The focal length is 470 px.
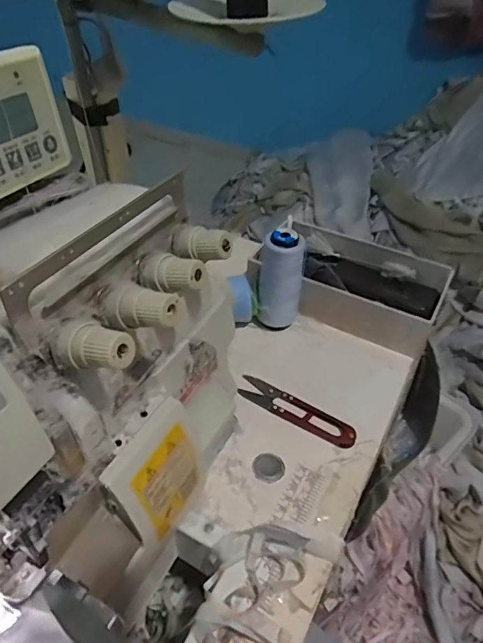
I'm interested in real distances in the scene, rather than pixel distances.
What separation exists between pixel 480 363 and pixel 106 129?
1.125 meters

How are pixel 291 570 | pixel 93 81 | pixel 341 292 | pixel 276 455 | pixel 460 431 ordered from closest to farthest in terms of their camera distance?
pixel 291 570
pixel 276 455
pixel 341 292
pixel 93 81
pixel 460 431

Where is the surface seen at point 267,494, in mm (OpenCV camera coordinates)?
(21, 138, 380)

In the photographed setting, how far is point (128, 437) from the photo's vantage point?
0.286m

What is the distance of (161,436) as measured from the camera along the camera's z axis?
0.988ft

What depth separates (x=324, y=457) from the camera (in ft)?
1.341

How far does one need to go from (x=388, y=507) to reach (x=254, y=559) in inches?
20.31

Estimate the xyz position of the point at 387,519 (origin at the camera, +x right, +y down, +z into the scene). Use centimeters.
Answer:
(23.6, 32.1, 76.9)

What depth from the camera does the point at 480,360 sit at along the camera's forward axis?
1.282 metres

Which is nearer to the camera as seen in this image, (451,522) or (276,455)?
(276,455)

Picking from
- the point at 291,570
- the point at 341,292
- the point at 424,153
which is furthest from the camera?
the point at 424,153

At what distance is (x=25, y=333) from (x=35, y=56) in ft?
0.556

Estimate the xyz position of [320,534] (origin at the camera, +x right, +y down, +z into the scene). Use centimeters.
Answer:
(5.9, 15.9, 35.5)

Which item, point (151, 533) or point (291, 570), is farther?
point (291, 570)

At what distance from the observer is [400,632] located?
0.987m

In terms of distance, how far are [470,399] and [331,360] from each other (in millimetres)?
846

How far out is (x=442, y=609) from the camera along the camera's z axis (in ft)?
3.339

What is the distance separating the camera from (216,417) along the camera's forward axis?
398mm

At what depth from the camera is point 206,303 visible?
34.5 centimetres

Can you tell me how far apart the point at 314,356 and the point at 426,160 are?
135.2cm

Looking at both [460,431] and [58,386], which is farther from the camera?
[460,431]

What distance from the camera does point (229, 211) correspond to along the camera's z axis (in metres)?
2.048

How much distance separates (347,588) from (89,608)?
2.055 ft
